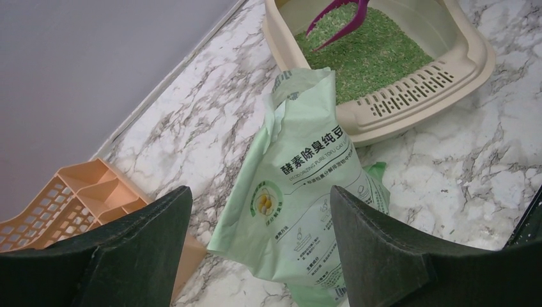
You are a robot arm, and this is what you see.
| the litter box at (375,116) left or right of hand | right |
| the scoop at (356,22) observed depth | 43.3 cm |
| lateral move to align with the scoop at (356,22) | right: 14.0 cm |
| the bag at (273,235) sideways distance from gripper | right: 0.8 cm |
| gripper advance to level with the bag at (273,235) | 4.6 cm |
| the litter box at (375,116) forward separation from the jaw tips along the gripper's axis | 21.1 cm |
